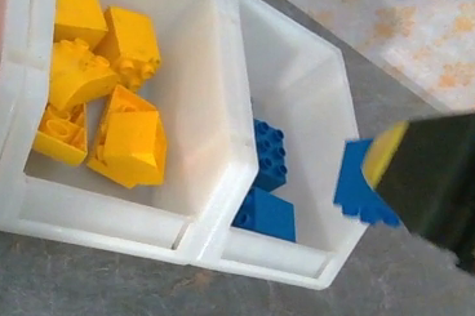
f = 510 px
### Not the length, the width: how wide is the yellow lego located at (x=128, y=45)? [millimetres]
38 millimetres wide.

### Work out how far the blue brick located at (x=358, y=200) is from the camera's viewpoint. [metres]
Roughly 0.261 metres.

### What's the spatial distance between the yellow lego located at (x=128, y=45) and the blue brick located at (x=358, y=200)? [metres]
Just about 0.170 metres.

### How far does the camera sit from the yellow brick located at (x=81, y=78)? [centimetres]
Around 27.7 centimetres.

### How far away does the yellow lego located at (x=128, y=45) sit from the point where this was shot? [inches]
12.6 inches, roughly.

